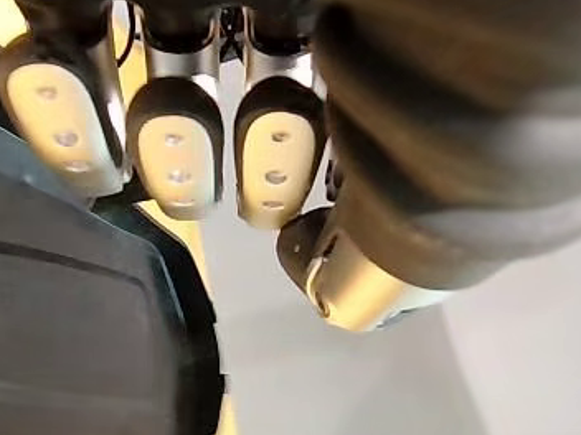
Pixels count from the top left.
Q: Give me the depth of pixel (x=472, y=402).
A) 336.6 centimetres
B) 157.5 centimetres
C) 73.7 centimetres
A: C
